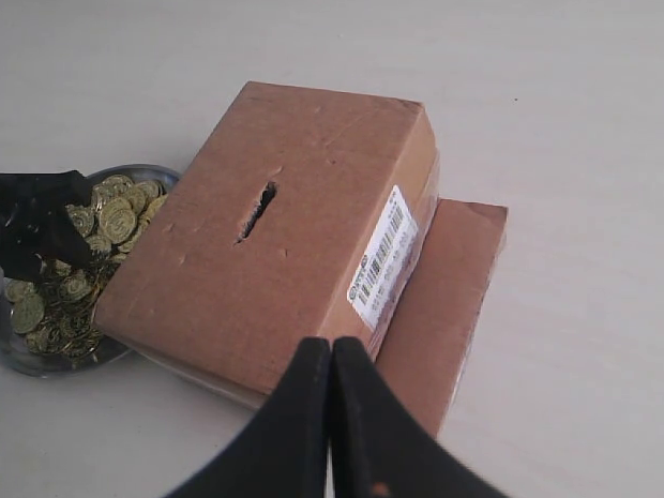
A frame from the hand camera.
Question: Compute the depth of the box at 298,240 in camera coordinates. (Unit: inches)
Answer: 11.3 inches

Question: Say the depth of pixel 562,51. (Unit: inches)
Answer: 18.0 inches

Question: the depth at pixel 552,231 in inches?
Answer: 14.6 inches

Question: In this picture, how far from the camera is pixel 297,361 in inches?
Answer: 4.0 inches

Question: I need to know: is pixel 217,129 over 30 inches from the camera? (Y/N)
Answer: N

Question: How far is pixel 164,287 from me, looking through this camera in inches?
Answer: 11.5 inches

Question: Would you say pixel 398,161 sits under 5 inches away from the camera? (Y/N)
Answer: N

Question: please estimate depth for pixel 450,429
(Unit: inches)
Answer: 12.6 inches

